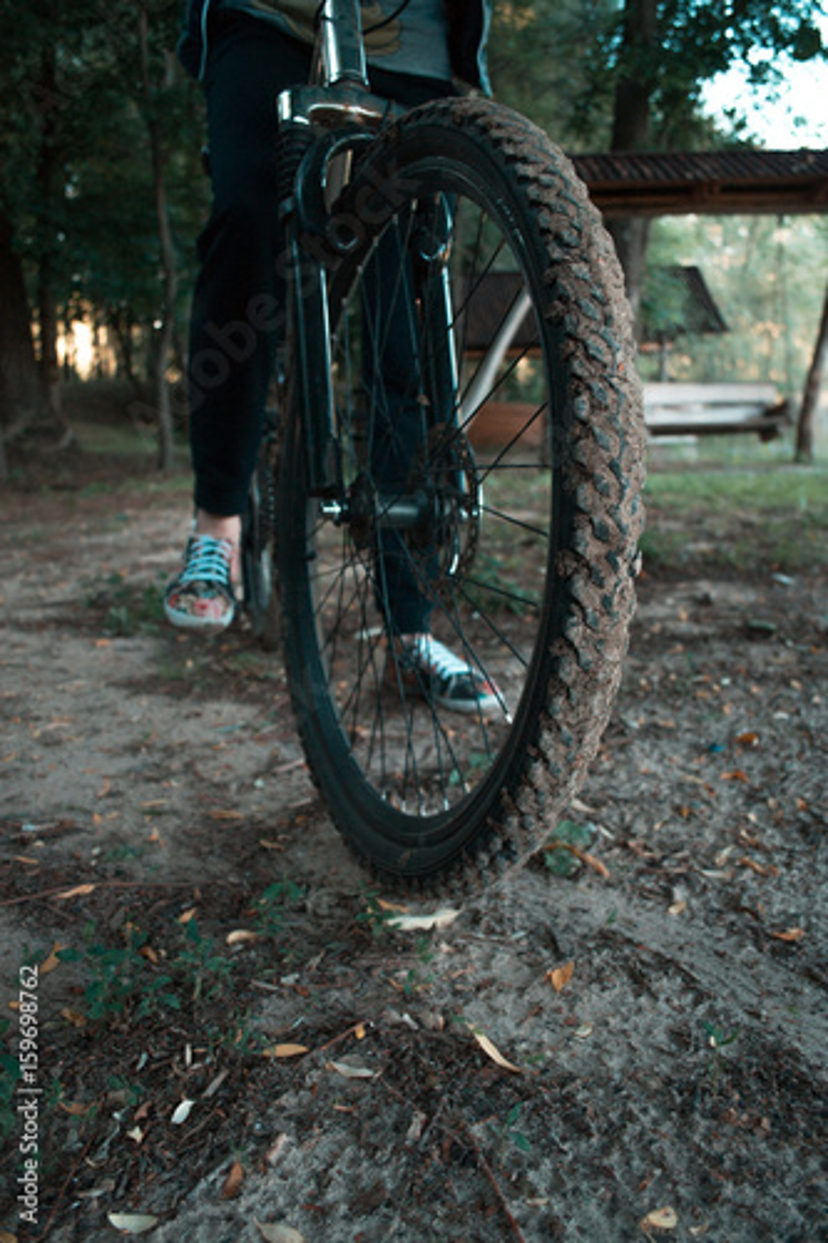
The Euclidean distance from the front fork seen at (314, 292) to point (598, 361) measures 35.6 centimetres.
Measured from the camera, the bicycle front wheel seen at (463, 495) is 100.3 centimetres away.
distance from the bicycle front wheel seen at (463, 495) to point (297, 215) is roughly 28.4 centimetres
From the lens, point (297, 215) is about 107.9 centimetres away.
